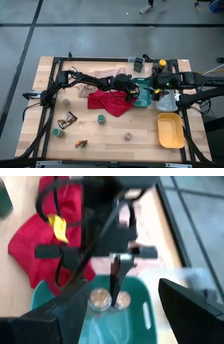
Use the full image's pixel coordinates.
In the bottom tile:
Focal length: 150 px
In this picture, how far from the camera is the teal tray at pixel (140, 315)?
about 12.2 in

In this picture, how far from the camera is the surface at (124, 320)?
about 13.1 in

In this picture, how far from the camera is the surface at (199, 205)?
about 80.5 in

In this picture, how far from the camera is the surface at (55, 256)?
about 8.1 in

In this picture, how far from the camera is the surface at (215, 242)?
about 72.4 in

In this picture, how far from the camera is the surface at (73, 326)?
about 2.8 in

